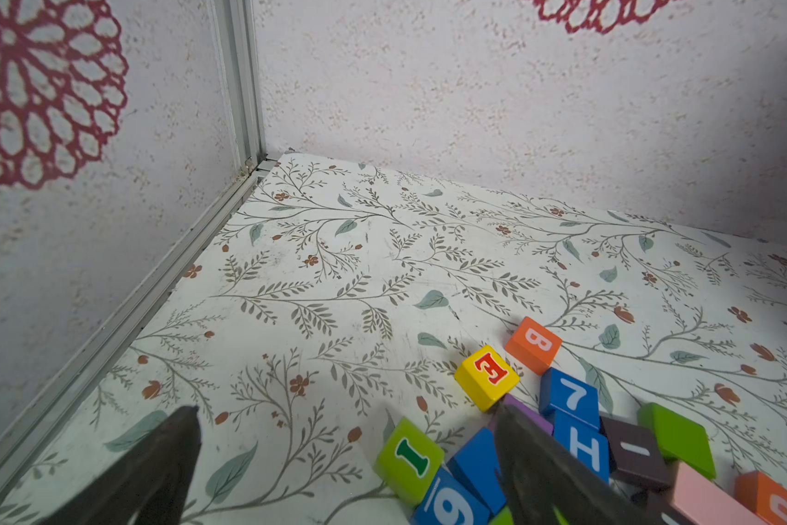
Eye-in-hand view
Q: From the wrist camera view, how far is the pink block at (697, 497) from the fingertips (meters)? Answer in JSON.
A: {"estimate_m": 0.216}
